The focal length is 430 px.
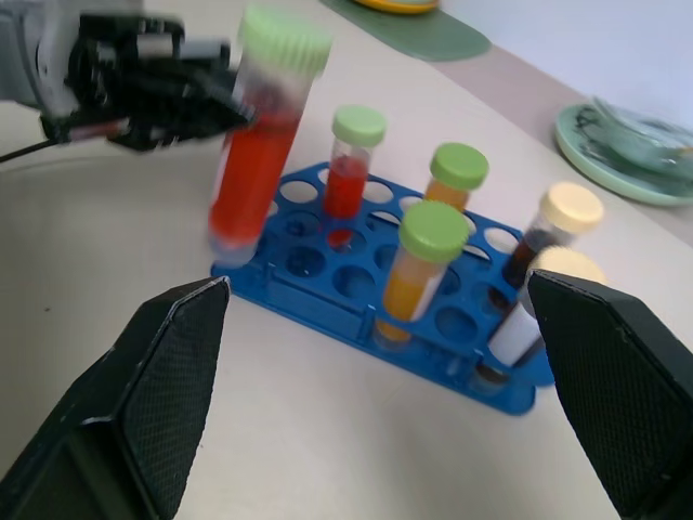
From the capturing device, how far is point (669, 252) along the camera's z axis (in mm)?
419

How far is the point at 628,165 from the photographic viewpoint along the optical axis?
479mm

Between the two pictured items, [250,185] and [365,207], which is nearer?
[250,185]

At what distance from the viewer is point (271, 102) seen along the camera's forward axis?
0.168 metres

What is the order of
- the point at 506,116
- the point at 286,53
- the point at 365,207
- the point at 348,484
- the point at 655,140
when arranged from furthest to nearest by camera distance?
the point at 506,116
the point at 655,140
the point at 365,207
the point at 348,484
the point at 286,53

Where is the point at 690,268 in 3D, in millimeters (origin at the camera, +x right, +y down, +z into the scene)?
(338, 7, 409)

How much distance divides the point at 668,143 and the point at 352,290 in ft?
1.308

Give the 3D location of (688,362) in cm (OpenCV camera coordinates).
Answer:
(5.1, 1.5, 6.2)

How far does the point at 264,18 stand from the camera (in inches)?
6.07

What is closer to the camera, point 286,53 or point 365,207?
point 286,53

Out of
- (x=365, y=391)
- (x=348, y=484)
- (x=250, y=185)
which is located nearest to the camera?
(x=250, y=185)

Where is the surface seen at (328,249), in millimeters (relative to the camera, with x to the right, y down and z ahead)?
(-8, -7, 290)

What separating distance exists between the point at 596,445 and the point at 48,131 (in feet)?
0.724

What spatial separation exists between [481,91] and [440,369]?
17.85 inches

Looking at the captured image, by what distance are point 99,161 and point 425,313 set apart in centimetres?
31.1

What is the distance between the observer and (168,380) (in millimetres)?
67

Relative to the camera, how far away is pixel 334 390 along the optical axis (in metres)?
0.272

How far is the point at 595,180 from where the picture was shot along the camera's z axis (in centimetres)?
47.7

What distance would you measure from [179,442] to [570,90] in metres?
0.739

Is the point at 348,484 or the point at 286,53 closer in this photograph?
the point at 286,53

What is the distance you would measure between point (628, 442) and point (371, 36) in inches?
27.46

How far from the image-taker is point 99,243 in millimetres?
319

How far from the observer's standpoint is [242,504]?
0.223 m
